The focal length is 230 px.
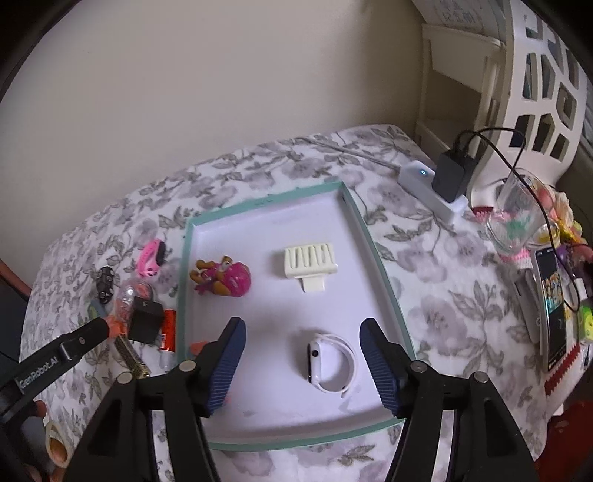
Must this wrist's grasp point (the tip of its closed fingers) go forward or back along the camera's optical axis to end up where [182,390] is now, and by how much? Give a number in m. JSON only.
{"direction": "back", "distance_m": 0.069}

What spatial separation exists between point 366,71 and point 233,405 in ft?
2.054

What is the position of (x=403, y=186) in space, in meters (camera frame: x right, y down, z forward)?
(0.166, -0.121, 0.327)

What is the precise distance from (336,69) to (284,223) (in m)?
0.368

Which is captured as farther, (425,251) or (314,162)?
(314,162)

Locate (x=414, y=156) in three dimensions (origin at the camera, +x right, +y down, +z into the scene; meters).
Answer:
(0.223, -0.206, 0.373)

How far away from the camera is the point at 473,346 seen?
189mm

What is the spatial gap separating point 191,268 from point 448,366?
333mm

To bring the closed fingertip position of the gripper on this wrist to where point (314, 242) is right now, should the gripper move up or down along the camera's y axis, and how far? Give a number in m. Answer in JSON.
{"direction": "up", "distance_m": 0.060}

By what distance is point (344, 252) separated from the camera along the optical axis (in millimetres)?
276

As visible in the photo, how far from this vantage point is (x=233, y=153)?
0.448m

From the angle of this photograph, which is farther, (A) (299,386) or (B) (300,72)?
(B) (300,72)

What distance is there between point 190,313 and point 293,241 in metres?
0.161

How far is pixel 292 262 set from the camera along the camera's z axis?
0.728 feet

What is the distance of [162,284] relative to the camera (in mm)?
292

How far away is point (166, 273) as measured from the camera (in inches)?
11.86

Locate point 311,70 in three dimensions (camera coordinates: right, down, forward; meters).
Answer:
(0.022, -0.396, 0.350)

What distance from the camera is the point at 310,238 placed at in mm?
293

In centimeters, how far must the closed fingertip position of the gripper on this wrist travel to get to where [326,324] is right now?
11.0

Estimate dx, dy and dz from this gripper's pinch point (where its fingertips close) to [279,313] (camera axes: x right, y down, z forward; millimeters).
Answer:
(-24, 21, 116)

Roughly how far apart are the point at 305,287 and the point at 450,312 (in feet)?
0.566

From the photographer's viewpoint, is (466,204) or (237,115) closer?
(466,204)

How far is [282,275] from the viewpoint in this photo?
10.63 inches

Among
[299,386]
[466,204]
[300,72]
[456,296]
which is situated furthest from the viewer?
[300,72]

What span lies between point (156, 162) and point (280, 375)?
535 millimetres

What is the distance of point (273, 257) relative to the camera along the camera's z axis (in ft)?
0.938

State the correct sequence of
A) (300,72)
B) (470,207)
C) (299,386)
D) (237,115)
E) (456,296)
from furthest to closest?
(237,115)
(300,72)
(470,207)
(456,296)
(299,386)
